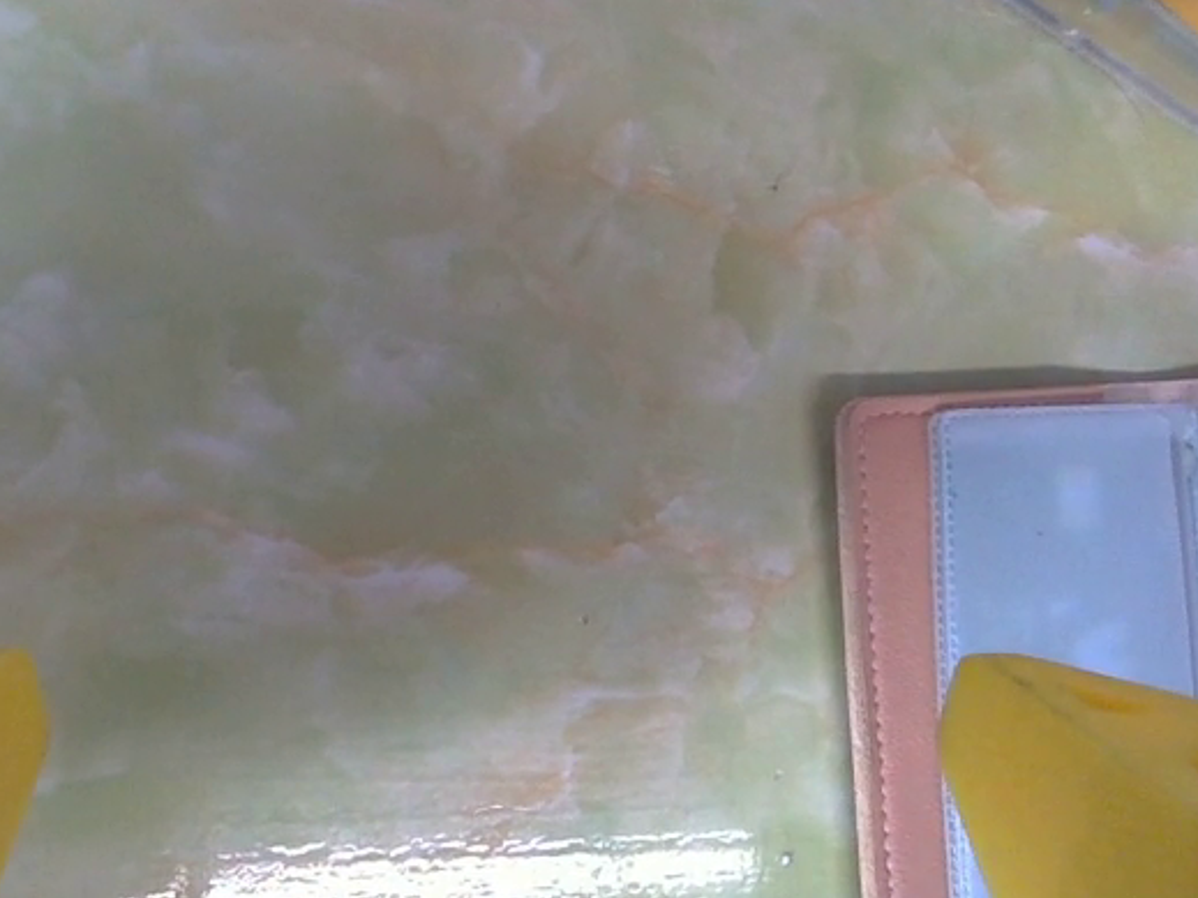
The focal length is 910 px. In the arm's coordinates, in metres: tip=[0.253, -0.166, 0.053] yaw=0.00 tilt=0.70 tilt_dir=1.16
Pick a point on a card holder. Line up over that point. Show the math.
Card holder: at (1067, 543)
Going straight down, the gripper lands at: (404, 591)
Error right in the image ≈ 0.117 m
Error up in the image ≈ 0.006 m
Image right, in the arm's axes = (cos(yaw), sin(yaw)) = (cos(0.00), sin(0.00)) = (1.000, 0.000)
Image up, in the arm's axes = (-sin(yaw), cos(yaw)) = (0.000, 1.000)
Move = error right * image right + error up * image up = 0.117 * (1.000, 0.000) + 0.006 * (0.000, 1.000) = (0.117, 0.006) m
New position = tip + move = (0.253, -0.166) + (0.117, 0.006) = (0.370, -0.160) m
Length of the move = sqrt(0.117^2 + 0.006^2) = 0.117 m
Lined up before the move (within 0.02 m)? 0.117 >= 0.02, so no
